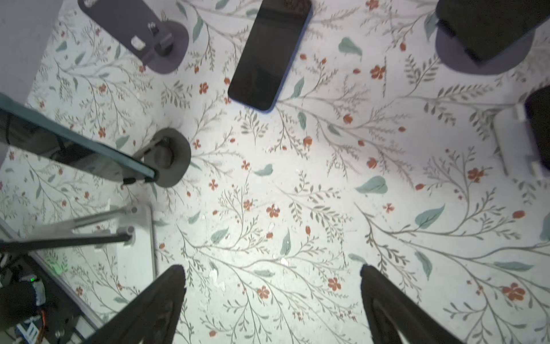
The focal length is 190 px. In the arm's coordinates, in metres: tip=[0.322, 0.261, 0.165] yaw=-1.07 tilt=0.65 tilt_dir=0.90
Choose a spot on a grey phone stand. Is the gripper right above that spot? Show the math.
Grey phone stand: at (155, 39)
Where the gripper would land: (305, 225)
Offset right in the picture ~ -0.192 m
Offset up in the picture ~ 0.234 m
Picture right, in the arm's axes = (cos(yaw), sin(yaw)) = (cos(-1.07), sin(-1.07)) = (0.480, -0.877)
Picture up, in the arm's axes = (-sin(yaw), cos(yaw)) = (0.877, 0.480)
Move = offset right * picture right + offset up * picture up = -0.192 * (0.480, -0.877) + 0.234 * (0.877, 0.480) = (0.113, 0.281) m
New position = tip + move = (0.322, 0.261) + (0.113, 0.281) = (0.435, 0.542) m
Distance to move = sqrt(0.113**2 + 0.281**2) = 0.303 m
Lined up (within 0.02 m)? 0.303 >= 0.02, so no
